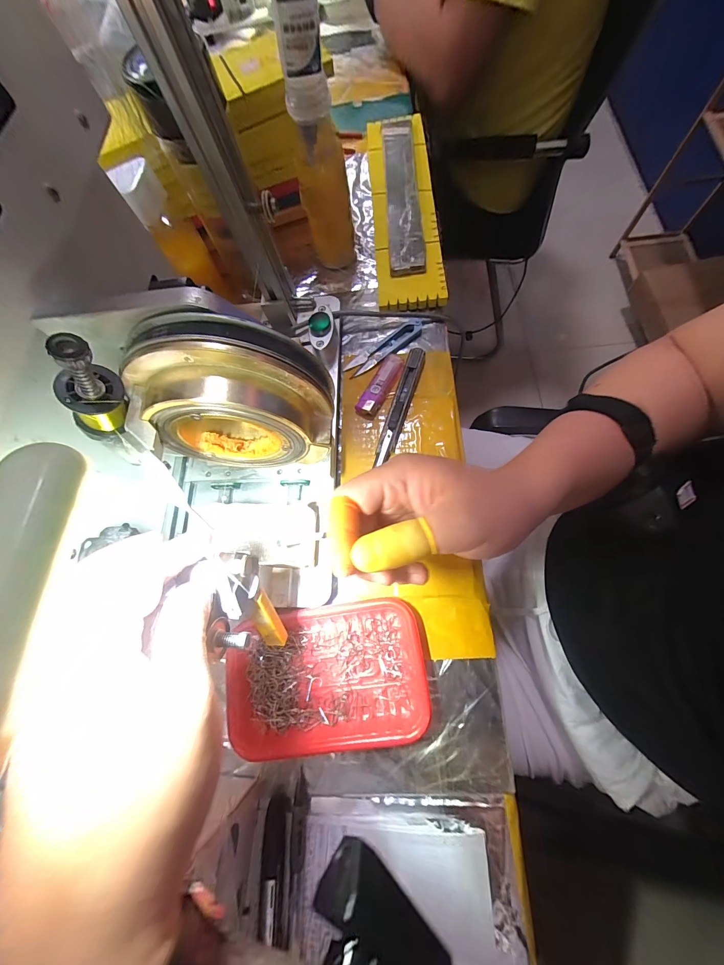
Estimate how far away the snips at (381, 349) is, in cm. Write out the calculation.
Edge pixels: (344, 371), (424, 321)
True size: about 11.0 cm
Size in pixels = sqrt((424 - 344)^2 + (371 - 321)^2) = 94 px
Focal length: about 330 px
Depth = focal length * true size / size in pixels = 330 * 11.0 / 94 = 38.6 cm
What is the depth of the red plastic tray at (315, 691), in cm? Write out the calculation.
Edge pixels: (225, 694), (427, 672)
True size: about 17.3 cm
Size in pixels = sqrt((427 - 225)^2 + (694 - 672)^2) = 203 px
Depth = focal length * true size / size in pixels = 330 * 17.3 / 203 = 28.1 cm
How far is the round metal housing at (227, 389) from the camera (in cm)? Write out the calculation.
Edge pixels: (120, 369), (335, 413)
True size: about 13.2 cm
Size in pixels = sqrt((335 - 120)^2 + (413 - 369)^2) = 219 px
Depth = focal length * true size / size in pixels = 330 * 13.2 / 219 = 19.9 cm
